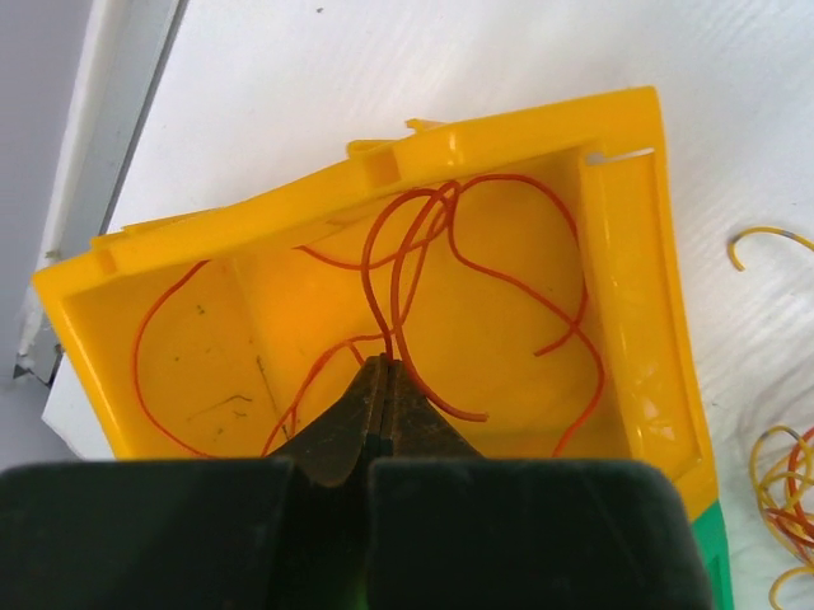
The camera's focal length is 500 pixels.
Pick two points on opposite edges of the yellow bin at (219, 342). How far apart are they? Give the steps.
True size ~ 17.9 cm
Edge pixels: (84, 387), (681, 301)
Size in pixels = sqrt((681 - 84)**2 + (387 - 301)**2) = 603 px
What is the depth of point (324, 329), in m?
0.209
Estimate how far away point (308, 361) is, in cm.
21.8
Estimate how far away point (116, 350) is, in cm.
15.9
